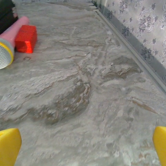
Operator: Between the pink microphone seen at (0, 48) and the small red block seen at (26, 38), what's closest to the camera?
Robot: pink microphone
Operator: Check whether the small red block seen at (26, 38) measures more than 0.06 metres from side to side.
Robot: no
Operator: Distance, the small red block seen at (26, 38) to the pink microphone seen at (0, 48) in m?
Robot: 0.06
